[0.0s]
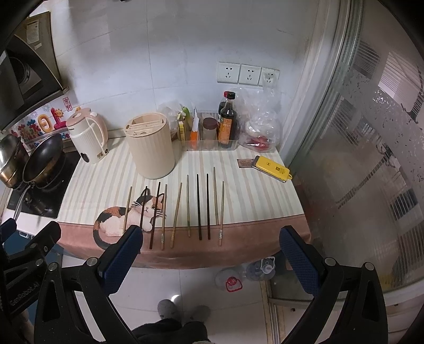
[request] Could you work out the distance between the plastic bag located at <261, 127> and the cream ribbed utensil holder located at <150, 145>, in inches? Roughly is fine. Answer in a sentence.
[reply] I get 17 inches.
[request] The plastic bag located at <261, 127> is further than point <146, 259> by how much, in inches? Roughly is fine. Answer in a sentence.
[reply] The plastic bag located at <261, 127> sits 6 inches further back.
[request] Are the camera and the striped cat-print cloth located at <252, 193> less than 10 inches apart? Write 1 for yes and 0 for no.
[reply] 0
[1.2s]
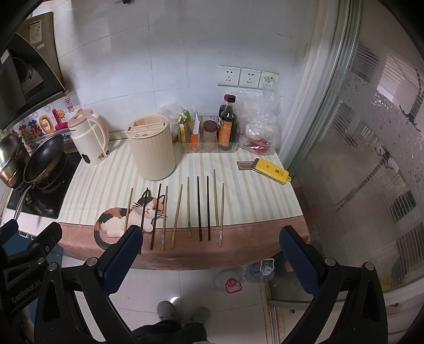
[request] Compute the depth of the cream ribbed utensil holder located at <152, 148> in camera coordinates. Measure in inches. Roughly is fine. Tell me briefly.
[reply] 19 inches.
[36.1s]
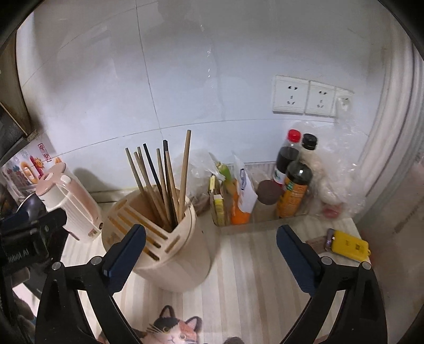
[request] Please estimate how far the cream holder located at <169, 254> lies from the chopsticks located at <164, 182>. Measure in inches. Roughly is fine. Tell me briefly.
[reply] Just about 4 inches.
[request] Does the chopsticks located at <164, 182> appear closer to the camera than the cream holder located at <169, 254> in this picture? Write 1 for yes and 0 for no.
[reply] 0
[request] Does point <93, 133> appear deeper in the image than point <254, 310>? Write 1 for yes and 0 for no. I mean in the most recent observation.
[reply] 1
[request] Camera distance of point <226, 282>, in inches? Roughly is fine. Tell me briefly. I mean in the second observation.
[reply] Depth: 33 inches.
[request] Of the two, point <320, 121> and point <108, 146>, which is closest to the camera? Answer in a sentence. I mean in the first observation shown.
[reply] Point <320, 121> sits closer.
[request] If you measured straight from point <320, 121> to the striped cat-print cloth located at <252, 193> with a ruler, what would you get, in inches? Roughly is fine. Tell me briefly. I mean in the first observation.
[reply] Best guess: 16 inches.
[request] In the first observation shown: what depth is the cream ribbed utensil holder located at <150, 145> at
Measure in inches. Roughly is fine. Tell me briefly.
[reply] 18 inches, roughly.
